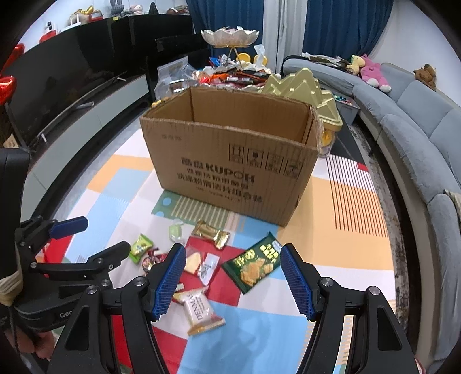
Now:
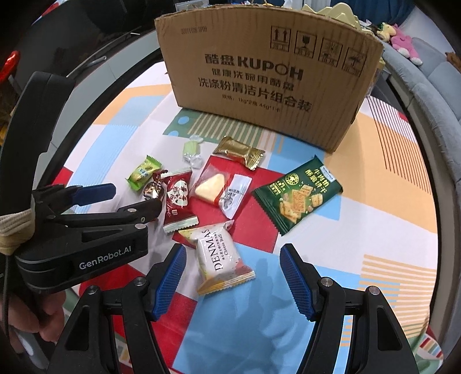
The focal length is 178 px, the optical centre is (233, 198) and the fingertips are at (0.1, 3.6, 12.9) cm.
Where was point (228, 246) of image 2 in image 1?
[205, 304]
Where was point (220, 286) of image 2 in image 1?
[202, 329]
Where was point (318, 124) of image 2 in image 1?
[270, 209]
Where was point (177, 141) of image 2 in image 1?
[163, 222]
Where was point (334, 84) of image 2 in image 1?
[278, 184]
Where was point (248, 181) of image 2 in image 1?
[217, 259]
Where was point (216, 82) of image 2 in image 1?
[191, 178]
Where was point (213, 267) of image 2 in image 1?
[196, 318]
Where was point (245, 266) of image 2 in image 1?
[218, 316]
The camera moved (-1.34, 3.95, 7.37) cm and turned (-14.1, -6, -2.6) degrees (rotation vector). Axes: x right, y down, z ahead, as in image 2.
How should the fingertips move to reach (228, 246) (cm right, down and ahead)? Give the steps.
Same point in image 1: (205, 304)
Lens distortion: too large to triangulate
Estimated depth ≈ 13.5 cm
Right of the camera = (x − centre x) × depth ÷ focal length = (228 − 233) × 13.5 ÷ 178 = -0.4 cm
Down from the camera = (y − centre y) × depth ÷ focal length = (246 − 198) × 13.5 ÷ 178 = 3.6 cm
Offset = (right, down, depth) − fingertips = (-0.4, 3.6, 13.5) − (0.1, 3.6, 12.9) = (-0.5, 0.0, 0.6) cm
Between the fingers? maybe
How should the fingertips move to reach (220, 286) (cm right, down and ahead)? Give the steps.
Same point in image 1: (202, 329)
Lens distortion: too large to triangulate
Estimated depth ≈ 13.4 cm
Right of the camera ≈ -1.0 cm
Down from the camera ≈ 7.3 cm
Offset = (right, down, depth) − fingertips = (-1.0, 7.3, 13.4) − (0.1, 3.6, 12.9) = (-1.1, 3.7, 0.5) cm
Between the fingers? no
